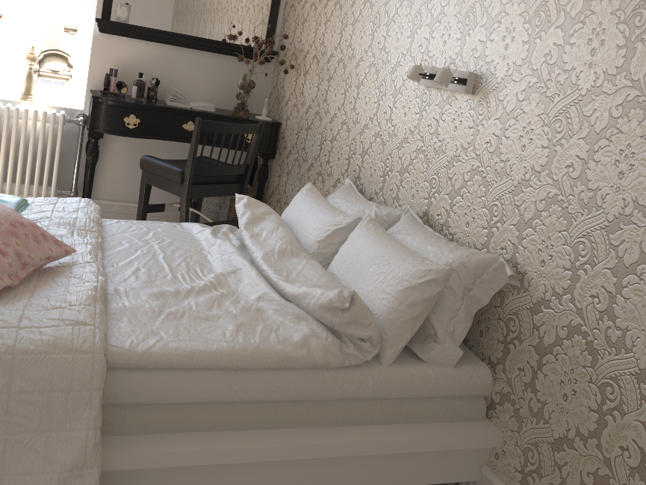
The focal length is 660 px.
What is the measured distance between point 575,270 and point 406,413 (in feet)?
1.97

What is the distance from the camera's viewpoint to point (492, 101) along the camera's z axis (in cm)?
205

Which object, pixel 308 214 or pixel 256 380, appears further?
pixel 308 214

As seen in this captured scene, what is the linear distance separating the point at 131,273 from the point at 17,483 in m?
0.74

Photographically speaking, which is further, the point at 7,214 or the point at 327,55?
the point at 327,55

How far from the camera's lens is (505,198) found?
1.98 m

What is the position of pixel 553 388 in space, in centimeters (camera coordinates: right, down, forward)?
(60, 38, 177)

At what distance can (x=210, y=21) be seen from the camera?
13.0 ft

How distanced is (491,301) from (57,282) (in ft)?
4.05

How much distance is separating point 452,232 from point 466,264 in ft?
0.96

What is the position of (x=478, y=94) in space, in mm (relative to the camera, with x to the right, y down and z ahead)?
(509, -483, 2123)

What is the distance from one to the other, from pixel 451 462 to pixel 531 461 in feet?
0.75

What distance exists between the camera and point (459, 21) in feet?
7.36

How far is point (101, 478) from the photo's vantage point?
5.17 feet

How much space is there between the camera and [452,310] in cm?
194

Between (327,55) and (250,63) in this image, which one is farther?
(250,63)

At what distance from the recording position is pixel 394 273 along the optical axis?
6.32 ft

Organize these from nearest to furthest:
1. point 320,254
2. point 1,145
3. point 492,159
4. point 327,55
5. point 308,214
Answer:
point 492,159, point 320,254, point 308,214, point 327,55, point 1,145

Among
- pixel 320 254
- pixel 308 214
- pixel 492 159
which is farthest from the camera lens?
pixel 308 214

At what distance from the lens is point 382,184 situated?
2.70 meters

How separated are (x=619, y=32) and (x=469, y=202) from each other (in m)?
0.72

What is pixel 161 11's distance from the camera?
3834 millimetres

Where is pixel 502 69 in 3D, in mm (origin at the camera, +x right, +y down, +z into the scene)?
(561, -538, 2009)
